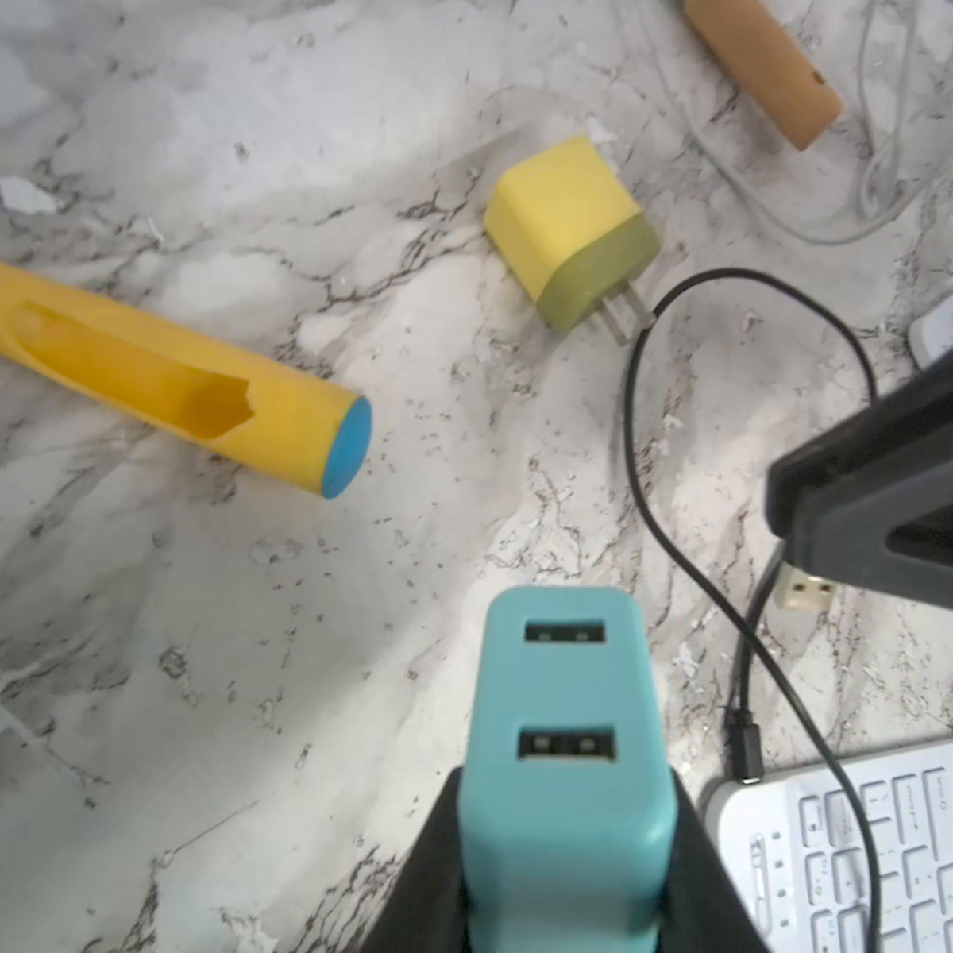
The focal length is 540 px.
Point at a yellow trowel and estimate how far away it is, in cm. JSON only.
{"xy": [112, 362], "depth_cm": 12.0}
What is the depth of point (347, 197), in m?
0.17
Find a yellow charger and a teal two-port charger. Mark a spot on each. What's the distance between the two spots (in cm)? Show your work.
Yellow charger: at (565, 228), depth ≈ 16.6 cm
Teal two-port charger: at (565, 727), depth ≈ 7.1 cm
Gap across the image ≈ 10.4 cm
Depth gap = 16.6 - 7.1 = 9.5 cm
Total distance = √(gap across the image² + depth gap²) = √(10.4² + 9.5²) = 14.1 cm
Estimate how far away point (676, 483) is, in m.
0.20
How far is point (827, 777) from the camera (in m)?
0.20
